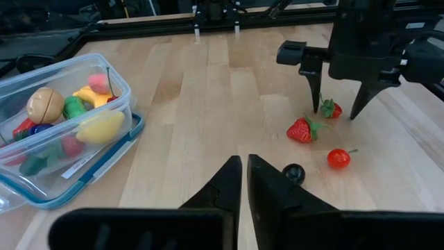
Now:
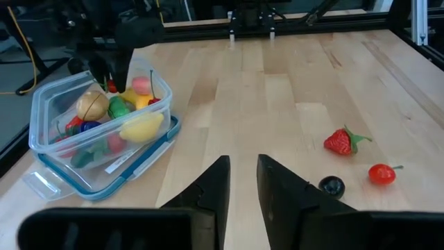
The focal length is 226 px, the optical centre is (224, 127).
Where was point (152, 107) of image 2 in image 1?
[111, 105]
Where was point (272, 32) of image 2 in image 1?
[236, 25]
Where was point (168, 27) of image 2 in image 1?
[132, 22]
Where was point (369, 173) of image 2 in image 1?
[327, 159]
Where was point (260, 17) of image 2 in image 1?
[224, 11]
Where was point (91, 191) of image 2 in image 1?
[46, 199]
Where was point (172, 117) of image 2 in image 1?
[134, 115]
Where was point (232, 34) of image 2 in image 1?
[196, 28]
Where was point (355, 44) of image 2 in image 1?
[316, 36]
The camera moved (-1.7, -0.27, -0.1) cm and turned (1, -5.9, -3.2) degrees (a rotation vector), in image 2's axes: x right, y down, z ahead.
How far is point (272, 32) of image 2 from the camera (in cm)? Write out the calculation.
In image 1: (236, 25)
Lens distortion: small
Corrected for the turn = (236, 25) rotated by (-1, 5.9, 3.2) degrees = (265, 30)
Disparity in x = 265 - 272 = -7 px, too small to triangulate
Estimated depth ≈ 57.7 cm
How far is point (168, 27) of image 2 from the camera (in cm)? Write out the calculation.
In image 1: (132, 22)
Lens distortion: small
Corrected for the turn = (132, 22) rotated by (-1, 5.9, 3.2) degrees = (164, 26)
Disparity in x = 164 - 168 = -4 px, too small to triangulate
Estimated depth ≈ 69.4 cm
